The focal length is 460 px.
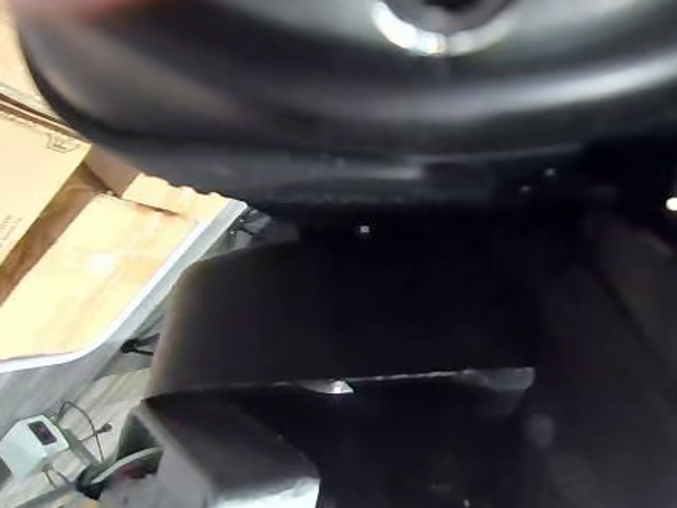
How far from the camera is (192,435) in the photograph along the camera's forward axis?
0.315ft

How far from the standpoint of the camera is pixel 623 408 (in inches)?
2.54

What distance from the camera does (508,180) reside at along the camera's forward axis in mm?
62

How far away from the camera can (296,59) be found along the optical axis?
0.05m

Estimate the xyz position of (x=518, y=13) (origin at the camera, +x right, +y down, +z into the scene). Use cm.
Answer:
(1.6, -2.1, 4.2)

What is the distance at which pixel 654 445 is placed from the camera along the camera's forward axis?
0.194ft

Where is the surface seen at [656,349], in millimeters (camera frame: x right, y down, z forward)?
(46, 13, 60)

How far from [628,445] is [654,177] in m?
0.04

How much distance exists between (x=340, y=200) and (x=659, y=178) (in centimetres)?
4.6

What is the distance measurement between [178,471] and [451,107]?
3.12 inches

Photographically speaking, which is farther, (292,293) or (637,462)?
(292,293)

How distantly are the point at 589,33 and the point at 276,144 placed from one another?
0.03 m

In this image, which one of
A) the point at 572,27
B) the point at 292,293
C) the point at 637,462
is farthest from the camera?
the point at 292,293

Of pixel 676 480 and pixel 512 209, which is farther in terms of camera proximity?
pixel 512 209

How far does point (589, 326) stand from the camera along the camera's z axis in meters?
0.07

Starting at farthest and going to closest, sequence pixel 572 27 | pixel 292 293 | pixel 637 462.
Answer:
pixel 292 293
pixel 637 462
pixel 572 27

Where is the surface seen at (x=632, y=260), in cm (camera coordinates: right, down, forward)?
(4.3, 0.1, 6.2)

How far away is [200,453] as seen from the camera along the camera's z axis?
0.09 meters

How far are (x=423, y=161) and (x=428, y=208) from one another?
0.074 feet

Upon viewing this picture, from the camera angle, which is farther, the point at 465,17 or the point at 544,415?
the point at 544,415

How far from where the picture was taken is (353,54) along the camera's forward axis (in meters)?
0.05

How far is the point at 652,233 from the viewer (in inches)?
2.32

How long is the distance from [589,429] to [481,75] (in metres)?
0.06
